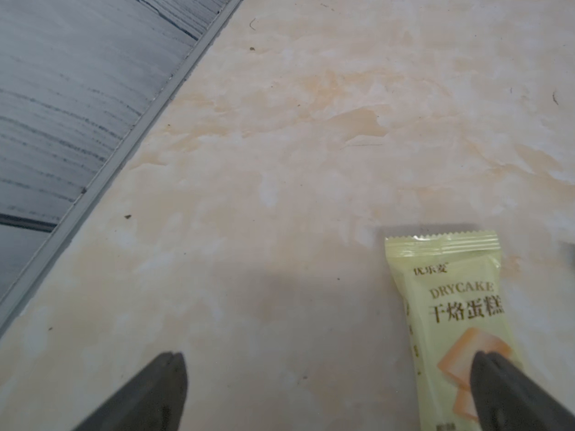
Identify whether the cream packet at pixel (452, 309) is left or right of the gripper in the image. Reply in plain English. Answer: Looks like right.
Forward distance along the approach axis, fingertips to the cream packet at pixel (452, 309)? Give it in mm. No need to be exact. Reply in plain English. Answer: Around 34 mm to go.
